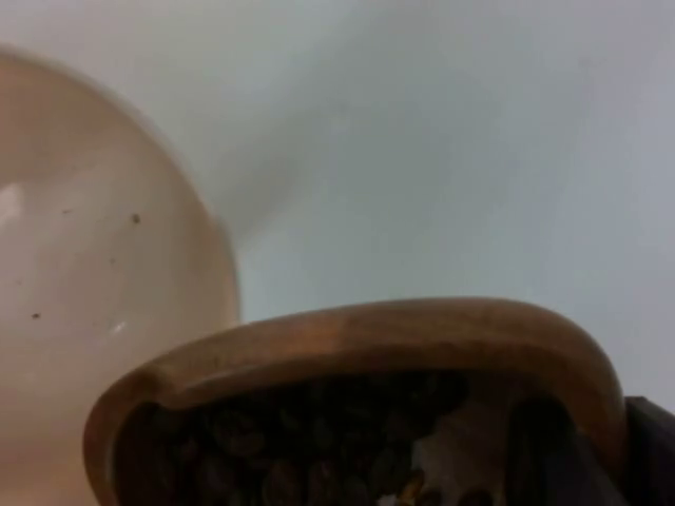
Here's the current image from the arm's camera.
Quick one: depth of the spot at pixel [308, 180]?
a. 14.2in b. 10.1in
a
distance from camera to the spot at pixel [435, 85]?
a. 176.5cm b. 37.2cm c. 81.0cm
b
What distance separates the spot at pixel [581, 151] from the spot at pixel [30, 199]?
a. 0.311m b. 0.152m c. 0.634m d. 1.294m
a
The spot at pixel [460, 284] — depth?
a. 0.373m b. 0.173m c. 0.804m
a
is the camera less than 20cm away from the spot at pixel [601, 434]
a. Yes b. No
a
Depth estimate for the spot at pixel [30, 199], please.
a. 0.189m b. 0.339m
b
